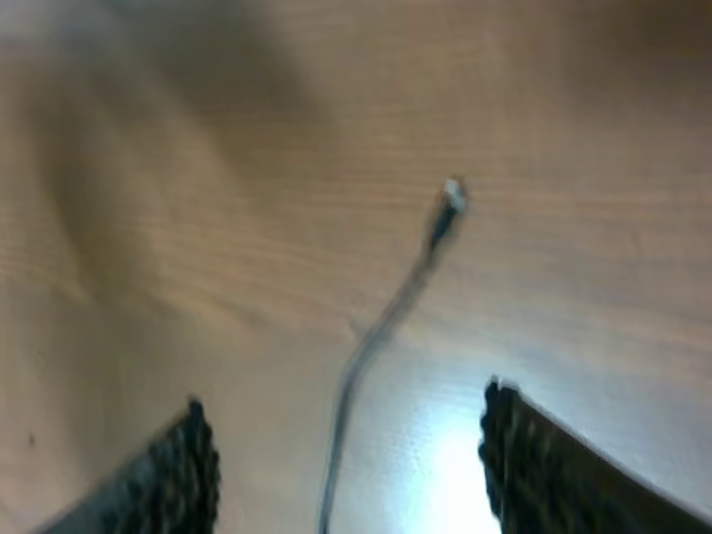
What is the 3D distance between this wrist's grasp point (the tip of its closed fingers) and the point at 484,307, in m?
0.166

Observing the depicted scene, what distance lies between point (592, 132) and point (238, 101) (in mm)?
208

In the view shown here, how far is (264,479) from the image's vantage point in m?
0.317

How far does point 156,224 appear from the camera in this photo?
35.0 cm

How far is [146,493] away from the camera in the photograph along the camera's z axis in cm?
6.3

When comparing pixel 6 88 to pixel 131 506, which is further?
pixel 6 88

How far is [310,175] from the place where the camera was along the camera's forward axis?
286mm

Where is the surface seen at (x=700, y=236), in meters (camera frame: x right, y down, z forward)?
(0.142, -0.013, 0.203)

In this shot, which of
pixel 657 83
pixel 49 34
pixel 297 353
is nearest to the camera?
pixel 657 83

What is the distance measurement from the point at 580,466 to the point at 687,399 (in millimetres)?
181

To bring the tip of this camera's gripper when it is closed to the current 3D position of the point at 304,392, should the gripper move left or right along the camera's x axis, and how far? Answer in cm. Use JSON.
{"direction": "left", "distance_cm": 2.7}

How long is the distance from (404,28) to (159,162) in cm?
19.7

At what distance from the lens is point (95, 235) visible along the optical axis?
1.255 ft

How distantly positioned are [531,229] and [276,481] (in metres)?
0.223

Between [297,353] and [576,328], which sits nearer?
[576,328]

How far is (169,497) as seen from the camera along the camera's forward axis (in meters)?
0.071

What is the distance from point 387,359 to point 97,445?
289 mm

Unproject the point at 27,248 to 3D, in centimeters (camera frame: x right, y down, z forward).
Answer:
(-30.6, -1.7, 43.1)

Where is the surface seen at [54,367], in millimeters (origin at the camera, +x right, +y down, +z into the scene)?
(-274, 91, 422)

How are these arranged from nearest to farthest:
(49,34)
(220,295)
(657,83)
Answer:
(657,83), (220,295), (49,34)

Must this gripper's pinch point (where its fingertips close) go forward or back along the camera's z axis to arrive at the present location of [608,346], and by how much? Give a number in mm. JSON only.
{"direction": "forward", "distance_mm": 126}

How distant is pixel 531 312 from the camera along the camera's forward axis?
23.5 cm

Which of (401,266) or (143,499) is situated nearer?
(143,499)

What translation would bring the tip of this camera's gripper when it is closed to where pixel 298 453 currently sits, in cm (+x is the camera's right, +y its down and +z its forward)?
(-3.1, 8.3, 20.8)

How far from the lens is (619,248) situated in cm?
21.7

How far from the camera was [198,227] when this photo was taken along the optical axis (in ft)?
1.083

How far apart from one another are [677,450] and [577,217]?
10.8 cm
